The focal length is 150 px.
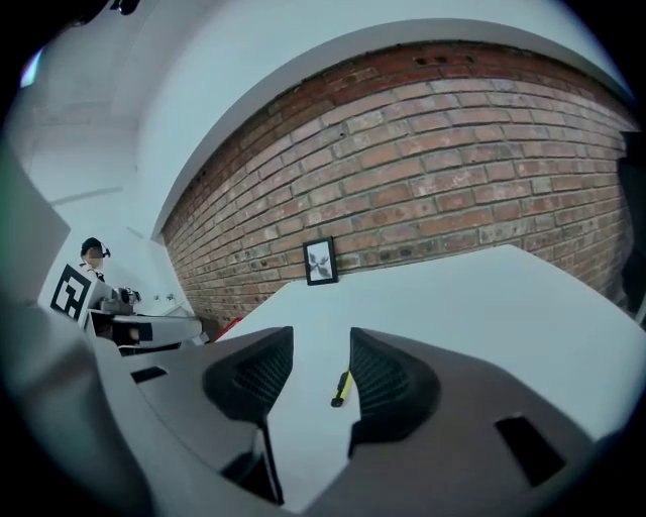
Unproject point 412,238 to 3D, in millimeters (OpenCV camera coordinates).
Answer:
(255, -51, 404)

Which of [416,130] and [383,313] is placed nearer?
[383,313]

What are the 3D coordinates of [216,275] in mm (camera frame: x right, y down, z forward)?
(-693, 121, 856)

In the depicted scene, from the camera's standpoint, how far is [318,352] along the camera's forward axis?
22.6 cm

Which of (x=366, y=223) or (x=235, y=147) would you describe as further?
(x=235, y=147)

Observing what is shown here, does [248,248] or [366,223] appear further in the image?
[248,248]

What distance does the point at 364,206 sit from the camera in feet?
1.41

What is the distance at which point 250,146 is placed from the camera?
0.51 m

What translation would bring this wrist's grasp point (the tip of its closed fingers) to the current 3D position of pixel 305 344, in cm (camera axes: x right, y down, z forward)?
(-2.7, 10.7, 14.5)

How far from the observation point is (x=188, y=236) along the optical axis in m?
0.90

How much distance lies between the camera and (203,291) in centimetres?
103.0

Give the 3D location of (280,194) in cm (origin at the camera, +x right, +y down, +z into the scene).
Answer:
(-16.2, -22.6, 52.1)

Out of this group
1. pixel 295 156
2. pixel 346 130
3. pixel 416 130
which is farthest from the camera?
pixel 295 156

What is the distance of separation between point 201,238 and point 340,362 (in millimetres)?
1059

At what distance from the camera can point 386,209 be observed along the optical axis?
41.0 cm

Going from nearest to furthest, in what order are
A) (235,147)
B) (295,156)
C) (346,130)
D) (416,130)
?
(416,130)
(346,130)
(295,156)
(235,147)

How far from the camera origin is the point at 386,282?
1.247 ft

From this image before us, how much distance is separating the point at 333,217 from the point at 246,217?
15.65 inches

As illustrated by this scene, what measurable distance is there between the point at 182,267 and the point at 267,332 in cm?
165.2

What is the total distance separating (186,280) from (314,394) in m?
1.65

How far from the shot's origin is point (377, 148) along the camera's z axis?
366 millimetres

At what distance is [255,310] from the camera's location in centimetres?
44.0

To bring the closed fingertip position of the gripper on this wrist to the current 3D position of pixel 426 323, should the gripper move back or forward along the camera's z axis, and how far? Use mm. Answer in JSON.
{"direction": "forward", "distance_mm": 101}

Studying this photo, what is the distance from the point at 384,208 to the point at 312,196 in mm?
230

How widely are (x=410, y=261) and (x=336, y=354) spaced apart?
1.144 feet

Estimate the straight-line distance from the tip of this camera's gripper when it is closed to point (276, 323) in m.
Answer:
0.28

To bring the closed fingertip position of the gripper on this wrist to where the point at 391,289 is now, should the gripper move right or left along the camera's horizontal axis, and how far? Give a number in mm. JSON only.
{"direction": "right", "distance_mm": 165}
